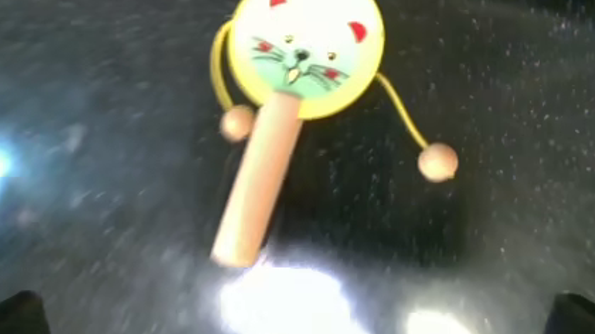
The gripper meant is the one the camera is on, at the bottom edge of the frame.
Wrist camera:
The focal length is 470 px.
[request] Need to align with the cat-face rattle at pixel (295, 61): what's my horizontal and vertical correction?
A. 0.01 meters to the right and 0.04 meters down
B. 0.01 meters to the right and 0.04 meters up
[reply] B
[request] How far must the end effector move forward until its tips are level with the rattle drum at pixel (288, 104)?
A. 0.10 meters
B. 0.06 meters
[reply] B
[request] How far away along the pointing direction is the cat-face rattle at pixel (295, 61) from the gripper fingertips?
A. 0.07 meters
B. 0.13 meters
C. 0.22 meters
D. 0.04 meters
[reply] A
